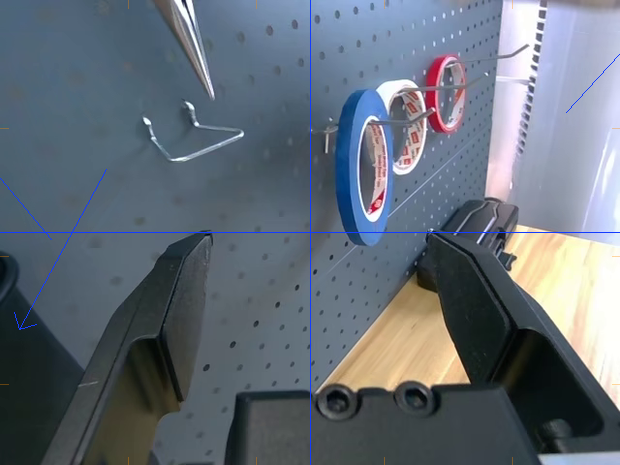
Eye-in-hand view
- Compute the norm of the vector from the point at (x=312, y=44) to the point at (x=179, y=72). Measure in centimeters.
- Close to 11.0 centimetres.
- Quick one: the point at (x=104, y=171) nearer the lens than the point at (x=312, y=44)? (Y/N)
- Y
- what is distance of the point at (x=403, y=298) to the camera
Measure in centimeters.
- Its depth is about 48.5 centimetres.
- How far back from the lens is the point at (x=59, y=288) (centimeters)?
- Roughly 17.6 centimetres from the viewpoint.
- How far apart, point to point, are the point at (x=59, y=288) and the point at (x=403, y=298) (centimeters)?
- ~39.2 centimetres
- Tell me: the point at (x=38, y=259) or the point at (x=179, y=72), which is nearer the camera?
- the point at (x=38, y=259)
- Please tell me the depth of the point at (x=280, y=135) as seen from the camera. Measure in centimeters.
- 26.4 centimetres from the camera.
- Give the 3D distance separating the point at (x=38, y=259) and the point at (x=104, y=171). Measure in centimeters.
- About 4.8 centimetres apart.
